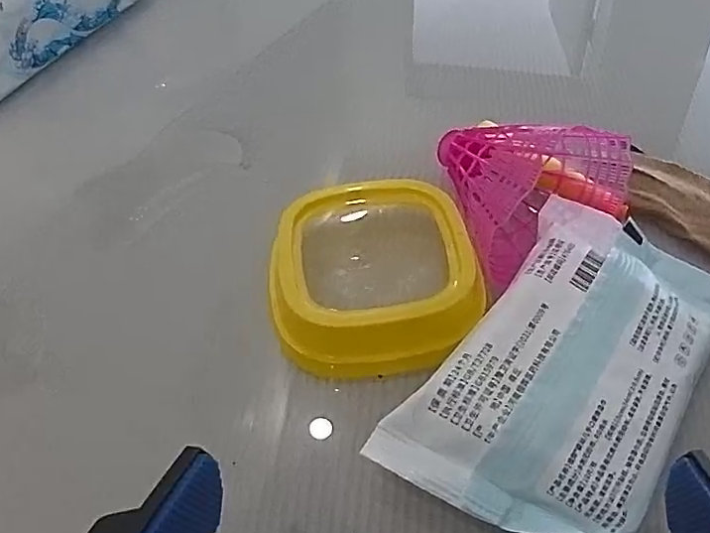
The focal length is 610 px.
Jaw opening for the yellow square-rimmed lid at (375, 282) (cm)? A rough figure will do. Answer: Approx. 6 centimetres.
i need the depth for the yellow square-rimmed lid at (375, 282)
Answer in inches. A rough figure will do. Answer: Approx. 8 inches.
